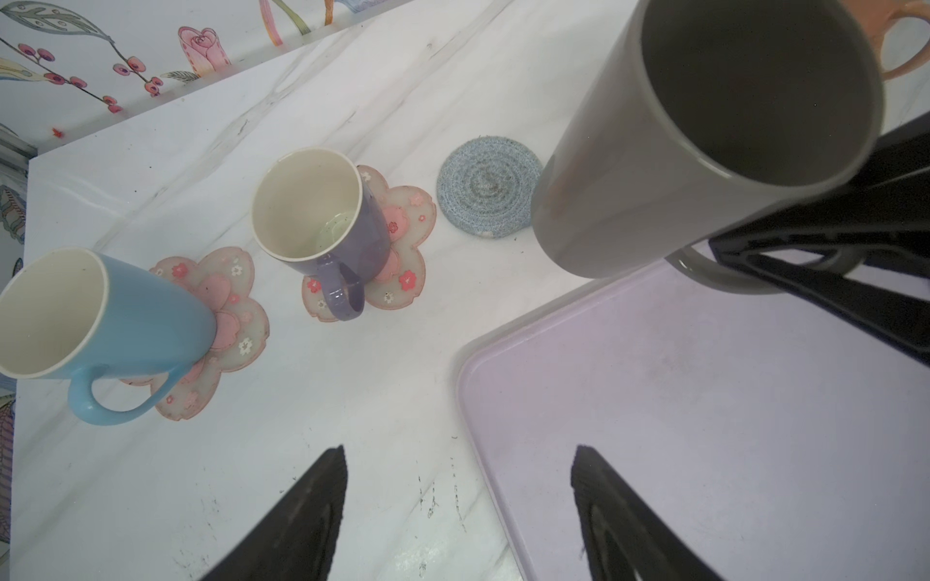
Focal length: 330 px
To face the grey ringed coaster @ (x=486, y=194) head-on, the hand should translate 25 millimeters right and 16 millimeters up.
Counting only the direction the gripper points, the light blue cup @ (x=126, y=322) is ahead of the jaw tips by 125 millimeters.
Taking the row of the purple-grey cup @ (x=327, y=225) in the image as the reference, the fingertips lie below it.
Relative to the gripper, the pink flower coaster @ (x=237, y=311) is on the left.
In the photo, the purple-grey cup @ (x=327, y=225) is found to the left of the gripper.
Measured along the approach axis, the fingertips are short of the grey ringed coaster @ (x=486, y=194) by 258 millimeters.
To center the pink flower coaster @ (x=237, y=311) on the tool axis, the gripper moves 215 millimeters left and 77 millimeters down.
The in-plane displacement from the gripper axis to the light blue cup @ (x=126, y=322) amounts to 228 millimeters left and 35 millimeters down.
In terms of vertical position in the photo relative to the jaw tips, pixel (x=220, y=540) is further down.
